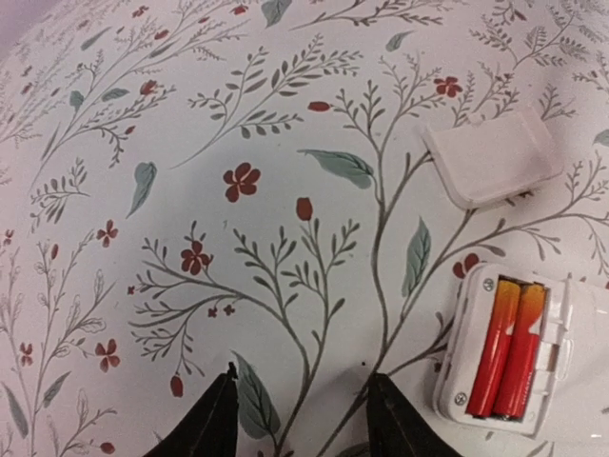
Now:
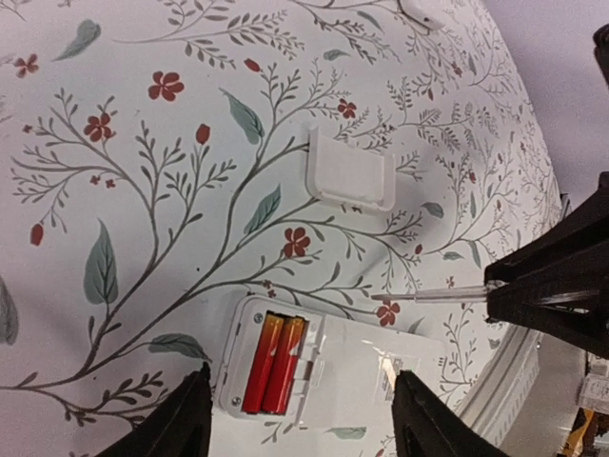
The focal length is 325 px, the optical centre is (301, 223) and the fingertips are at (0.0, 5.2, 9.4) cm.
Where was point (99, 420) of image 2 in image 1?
out of view
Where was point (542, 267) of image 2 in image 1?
out of view
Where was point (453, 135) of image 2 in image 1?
[572, 42]
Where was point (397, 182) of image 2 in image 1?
[551, 132]
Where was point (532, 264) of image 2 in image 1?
out of view
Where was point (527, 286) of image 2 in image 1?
out of view
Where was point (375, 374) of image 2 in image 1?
out of view
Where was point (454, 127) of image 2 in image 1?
[567, 32]
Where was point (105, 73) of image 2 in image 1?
[177, 203]
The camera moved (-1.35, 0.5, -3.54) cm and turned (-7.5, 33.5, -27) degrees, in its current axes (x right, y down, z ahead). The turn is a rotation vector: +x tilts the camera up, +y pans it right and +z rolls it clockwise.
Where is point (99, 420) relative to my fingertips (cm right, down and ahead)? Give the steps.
Same point in image 1: out of view, so can't triangulate
Depth ~ 9.7 cm
Right of the camera ~ -8.1 cm
Down from the camera ~ 7.9 cm
From the fingertips = (right, down, depth) - fingertips = (-8.1, 7.9, 9.7) - (0.0, 5.2, 9.4) = (-8.1, 2.7, 0.3) cm
Would the fingertips close on that exact spot? no
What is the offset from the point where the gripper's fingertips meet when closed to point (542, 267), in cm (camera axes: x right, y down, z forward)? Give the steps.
Same point in image 1: out of view, so can't triangulate
Depth ~ 11.9 cm
Right of the camera ~ 11.0 cm
Down from the camera ~ 2.0 cm
From the fingertips = (right, down, depth) - fingertips = (11.0, 2.0, 11.9) - (0.0, 5.2, 9.4) = (11.0, -3.2, 2.5) cm
Would the fingertips close on that exact spot? no
